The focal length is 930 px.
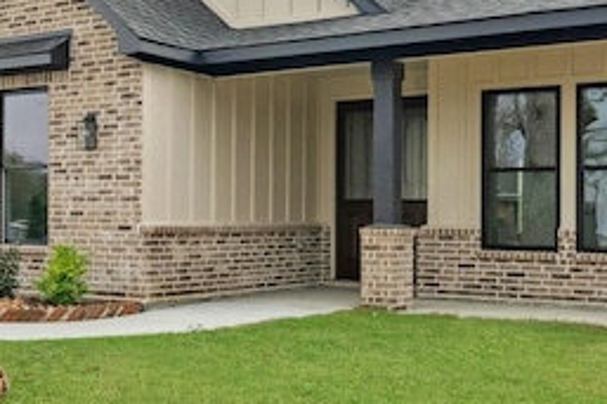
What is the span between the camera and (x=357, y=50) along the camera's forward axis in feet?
32.9

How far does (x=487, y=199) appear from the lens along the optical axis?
436 inches

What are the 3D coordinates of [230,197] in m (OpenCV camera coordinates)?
(-0.91, -0.07, 11.47)

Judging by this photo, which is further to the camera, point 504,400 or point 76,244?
point 76,244

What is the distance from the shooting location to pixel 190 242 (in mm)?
10915

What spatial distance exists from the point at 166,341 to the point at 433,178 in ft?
15.5

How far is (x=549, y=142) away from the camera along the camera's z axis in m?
10.7

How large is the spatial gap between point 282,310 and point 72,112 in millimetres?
3388

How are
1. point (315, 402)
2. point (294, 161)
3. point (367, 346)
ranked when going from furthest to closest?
point (294, 161), point (367, 346), point (315, 402)

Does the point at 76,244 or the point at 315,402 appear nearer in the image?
the point at 315,402

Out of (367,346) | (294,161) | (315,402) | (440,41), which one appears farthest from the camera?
(294,161)

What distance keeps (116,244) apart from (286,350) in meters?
3.77

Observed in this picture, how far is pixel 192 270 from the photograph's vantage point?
36.0 feet

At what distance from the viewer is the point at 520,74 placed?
1078 cm

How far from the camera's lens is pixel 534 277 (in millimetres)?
10768

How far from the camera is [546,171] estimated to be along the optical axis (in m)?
10.7

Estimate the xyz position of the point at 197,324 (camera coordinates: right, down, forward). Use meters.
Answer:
(-1.03, 1.17, 8.99)

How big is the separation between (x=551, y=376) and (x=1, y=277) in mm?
6978

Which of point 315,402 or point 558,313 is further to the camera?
point 558,313

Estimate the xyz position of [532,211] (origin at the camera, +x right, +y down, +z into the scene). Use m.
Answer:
(2.61, 0.10, 10.86)

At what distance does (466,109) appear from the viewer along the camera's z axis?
11.2m

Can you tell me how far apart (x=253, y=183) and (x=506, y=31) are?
4064 millimetres

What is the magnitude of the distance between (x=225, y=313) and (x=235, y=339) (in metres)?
1.97
